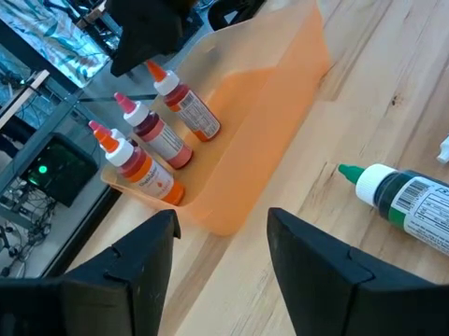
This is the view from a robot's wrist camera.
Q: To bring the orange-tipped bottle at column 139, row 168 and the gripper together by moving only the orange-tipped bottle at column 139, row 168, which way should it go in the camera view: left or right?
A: right
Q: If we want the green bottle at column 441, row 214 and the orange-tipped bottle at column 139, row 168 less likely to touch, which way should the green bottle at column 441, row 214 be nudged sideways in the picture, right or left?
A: right
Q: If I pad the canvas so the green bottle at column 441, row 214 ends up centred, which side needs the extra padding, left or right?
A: right
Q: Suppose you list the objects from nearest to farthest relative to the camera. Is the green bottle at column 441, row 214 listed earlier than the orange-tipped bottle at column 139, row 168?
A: yes
